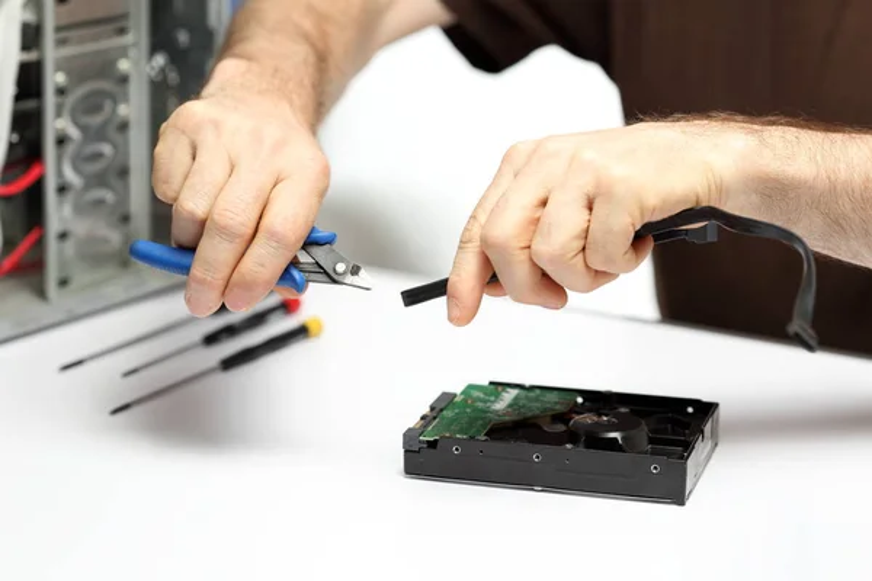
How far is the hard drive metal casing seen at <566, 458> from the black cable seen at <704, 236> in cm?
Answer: 13.0 cm.
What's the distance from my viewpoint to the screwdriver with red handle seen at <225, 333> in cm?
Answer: 126.6 cm.
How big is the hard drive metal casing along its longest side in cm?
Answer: 15.2 cm.
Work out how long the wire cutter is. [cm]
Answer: 12.0 cm.
